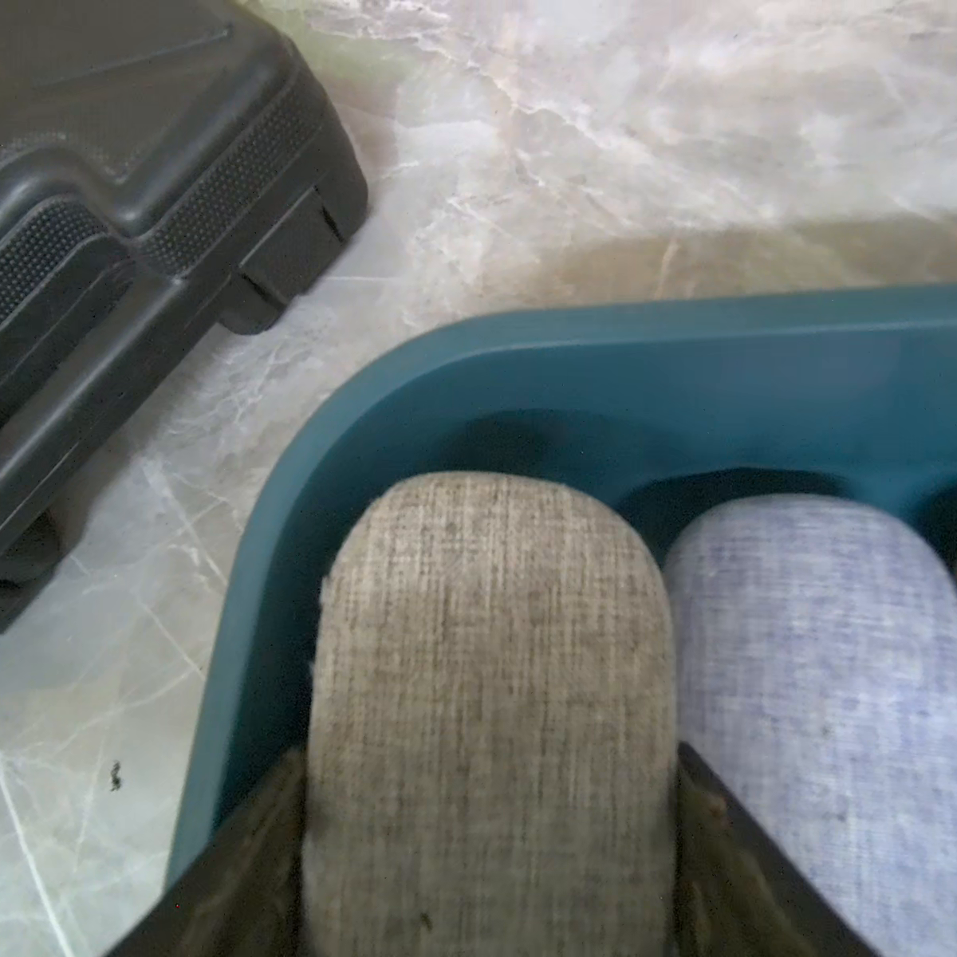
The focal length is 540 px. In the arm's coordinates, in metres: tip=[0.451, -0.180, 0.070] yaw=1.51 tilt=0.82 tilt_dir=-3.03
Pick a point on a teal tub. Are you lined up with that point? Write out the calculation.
Teal tub: pixel (939, 400)
Where the gripper would land, going straight down: (487, 777)
Gap right in the picture ≈ 0.085 m
Gap up in the picture ≈ 0.059 m
Picture right, in the arm's axes = (cos(yaw), sin(yaw)) = (cos(1.51), sin(1.51)) = (0.061, 0.998)
Picture up, in the arm's axes = (-sin(yaw), cos(yaw)) = (-0.998, 0.061)
Move = gap right · picture right + gap up · picture up = 0.085 · (0.061, 0.998) + 0.059 · (-0.998, 0.061) = (-0.054, 0.088) m
Goal = tip + move = (0.451, -0.180) + (-0.054, 0.088) = (0.397, -0.092) m
Distance to move = √((-0.054)² + 0.088²) = 0.103 m
Lined up (within 0.02 m)? 0.103 ≥ 0.02, so no
